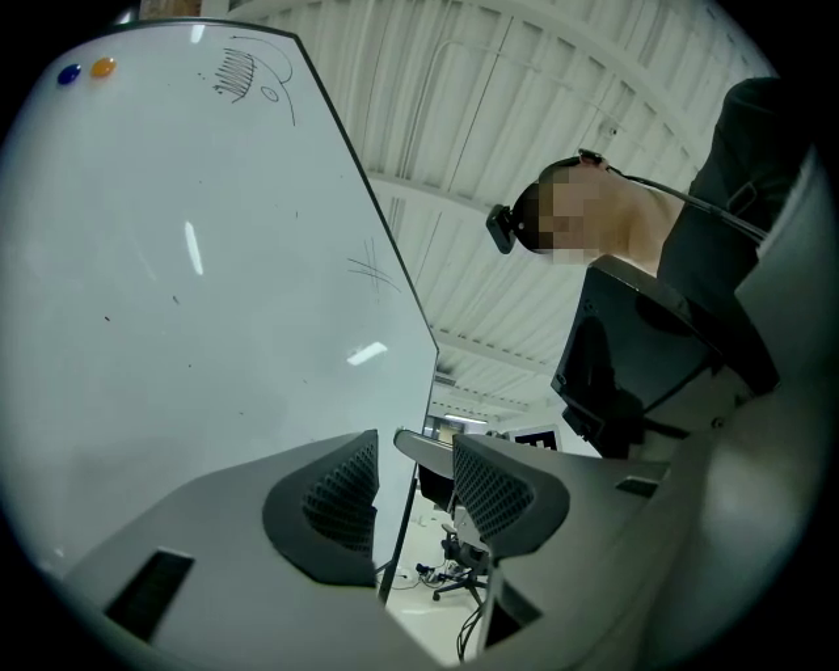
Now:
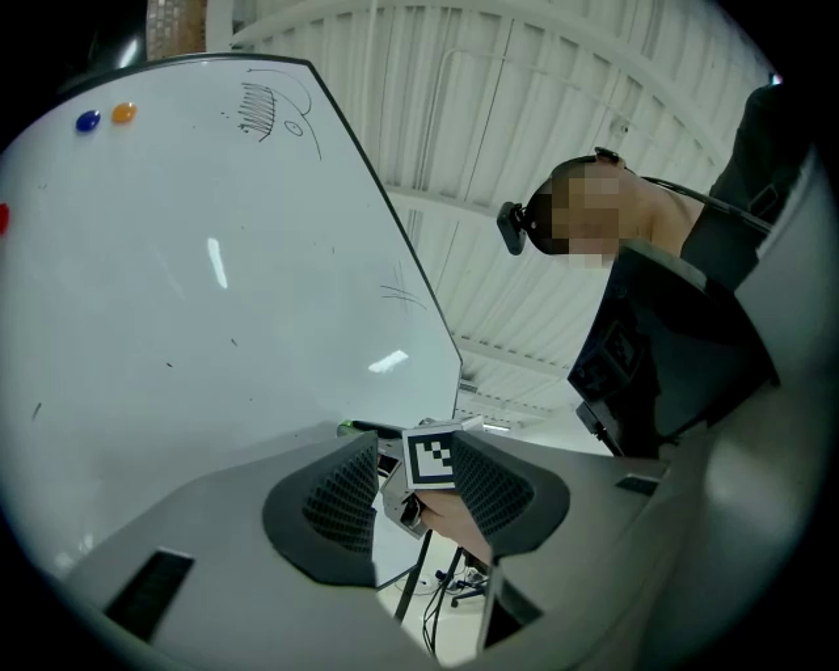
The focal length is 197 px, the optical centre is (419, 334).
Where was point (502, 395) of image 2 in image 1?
[480, 388]
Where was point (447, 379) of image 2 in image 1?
[422, 370]
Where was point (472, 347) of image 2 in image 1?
[451, 341]
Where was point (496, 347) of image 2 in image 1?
[474, 341]
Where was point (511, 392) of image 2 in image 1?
[489, 386]
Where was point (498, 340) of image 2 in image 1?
[477, 334]
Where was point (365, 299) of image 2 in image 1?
[331, 273]
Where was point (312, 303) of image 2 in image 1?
[270, 271]
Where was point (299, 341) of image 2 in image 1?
[252, 310]
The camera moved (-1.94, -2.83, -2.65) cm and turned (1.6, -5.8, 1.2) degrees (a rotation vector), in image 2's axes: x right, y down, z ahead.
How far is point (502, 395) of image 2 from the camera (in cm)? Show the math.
Same point in image 1: (480, 388)
Lens distortion: small
Without the rotation = (480, 388) rotated by (-1.6, 5.8, -1.2) degrees = (505, 395)
Shift in x = 505 - 502 = 3 px, too small to triangulate
Depth by eye ≈ 385.6 cm
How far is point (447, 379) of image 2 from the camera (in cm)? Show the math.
Same point in image 1: (422, 370)
Lens distortion: small
Without the rotation = (422, 370) rotated by (-1.6, 5.8, -1.2) degrees = (443, 376)
Shift in x = 443 - 447 = -4 px, too small to triangulate
Depth by eye ≈ 77.2 cm
